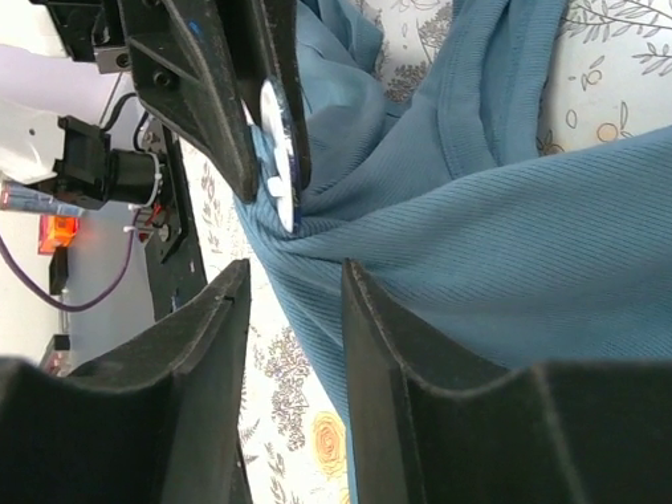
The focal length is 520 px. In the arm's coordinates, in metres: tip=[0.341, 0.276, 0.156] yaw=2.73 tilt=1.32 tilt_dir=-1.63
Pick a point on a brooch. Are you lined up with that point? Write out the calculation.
Brooch: pixel (280, 162)
Going straight down, the gripper lands at: (313, 271)
Offset right in the picture ≈ 0.005 m, ignoring height (the point only appears left of the landing spot because of the viewpoint)
Offset up in the picture ≈ 0.029 m
Picture right, in the arm's axes = (cos(yaw), sin(yaw)) = (cos(2.73), sin(2.73)) = (-0.916, 0.400)
Picture up, in the arm's axes = (-sin(yaw), cos(yaw)) = (-0.400, -0.916)
Move = offset right × picture right + offset up × picture up = 0.005 × (-0.916, 0.400) + 0.029 × (-0.400, -0.916) = (-0.016, -0.025) m
Target = tip + move = (0.341, 0.276) + (-0.016, -0.025) = (0.325, 0.251) m
Distance to move = √((-0.016)² + (-0.025)²) = 0.030 m
Lined up (within 0.02 m)? 0.030 ≥ 0.02, so no
